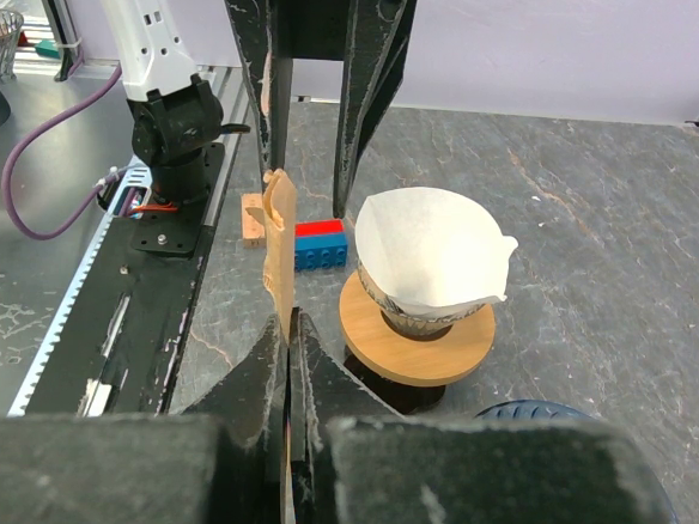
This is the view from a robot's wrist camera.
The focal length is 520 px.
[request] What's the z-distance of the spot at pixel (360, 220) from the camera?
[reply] around 14.1 inches
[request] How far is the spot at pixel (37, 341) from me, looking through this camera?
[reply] around 18.0 inches
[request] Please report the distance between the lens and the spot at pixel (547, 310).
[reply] around 21.5 inches
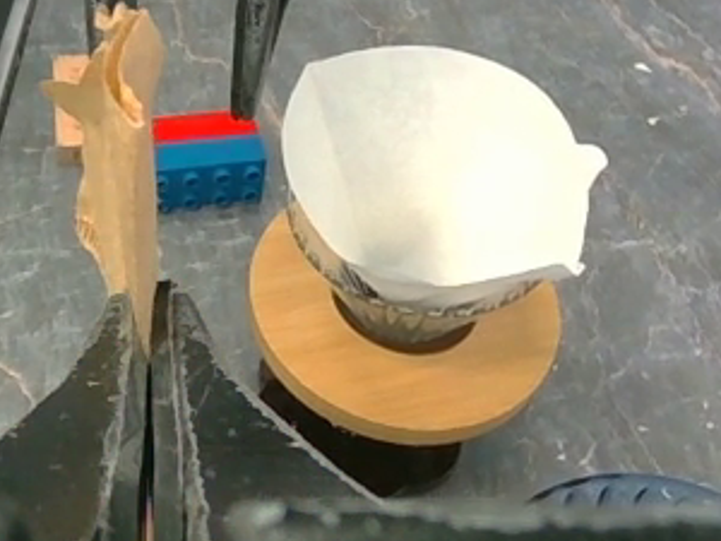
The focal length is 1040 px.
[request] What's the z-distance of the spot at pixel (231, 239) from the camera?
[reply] around 21.2 inches
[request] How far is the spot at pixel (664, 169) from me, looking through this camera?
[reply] around 24.5 inches
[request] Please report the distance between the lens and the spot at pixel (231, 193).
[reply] around 21.5 inches
